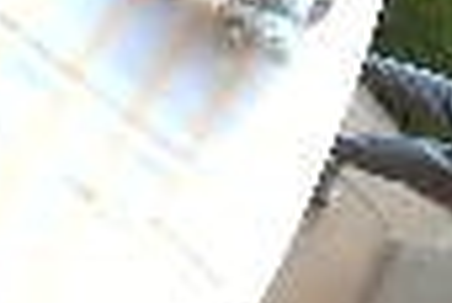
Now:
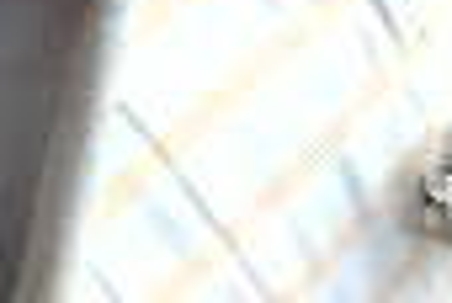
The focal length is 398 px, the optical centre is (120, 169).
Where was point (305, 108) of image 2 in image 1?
out of view
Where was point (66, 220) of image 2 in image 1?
out of view
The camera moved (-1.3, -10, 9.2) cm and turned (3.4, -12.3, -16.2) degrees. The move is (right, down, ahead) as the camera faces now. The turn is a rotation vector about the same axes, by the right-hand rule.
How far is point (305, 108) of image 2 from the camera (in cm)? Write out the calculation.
In image 1: out of view, so can't triangulate
Depth by eye ≈ 23.7 cm
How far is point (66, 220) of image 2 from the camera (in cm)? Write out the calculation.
In image 1: out of view, so can't triangulate
Depth by eye ≈ 6.0 cm
